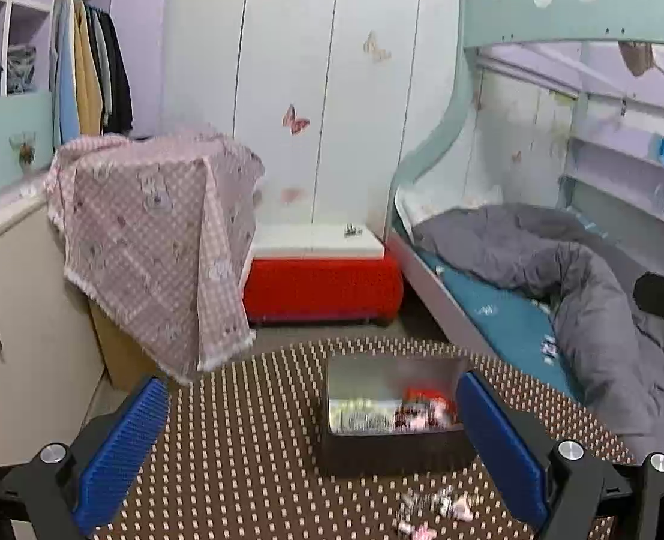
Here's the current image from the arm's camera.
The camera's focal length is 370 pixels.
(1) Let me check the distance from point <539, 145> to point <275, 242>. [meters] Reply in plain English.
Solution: About 1.56 m, straight-line.
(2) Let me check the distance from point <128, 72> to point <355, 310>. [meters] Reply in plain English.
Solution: About 1.43 m, straight-line.
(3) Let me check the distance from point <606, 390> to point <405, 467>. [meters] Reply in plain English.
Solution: About 0.64 m, straight-line.
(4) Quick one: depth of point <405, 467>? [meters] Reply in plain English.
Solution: Close to 0.28 m.
